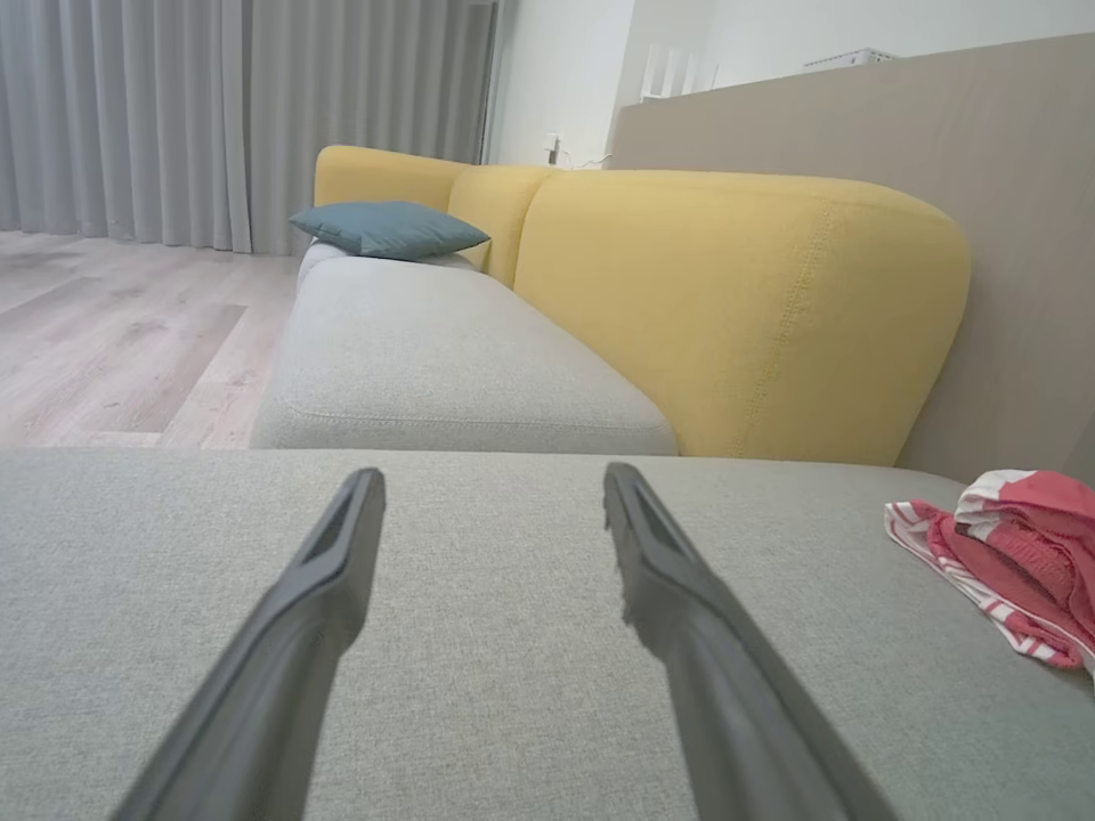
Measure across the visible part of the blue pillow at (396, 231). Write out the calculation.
Physical size ≈ 56.5 cm
Opposite edges: (305, 231), (479, 231)
Size in pixels = 479 - 305 = 174 px
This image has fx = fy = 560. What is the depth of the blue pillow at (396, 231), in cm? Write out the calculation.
Distance from the camera = focal length × physical size / size in pixels = 560 × 56.5 / 174 = 181.8 cm
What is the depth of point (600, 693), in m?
0.271
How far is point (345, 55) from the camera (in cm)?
322.6
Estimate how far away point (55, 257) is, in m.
2.680
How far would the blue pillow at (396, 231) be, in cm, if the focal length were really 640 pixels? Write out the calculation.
Distance from the camera = focal length × physical size / size in pixels = 640 × 56.5 / 174 = 207.8 cm
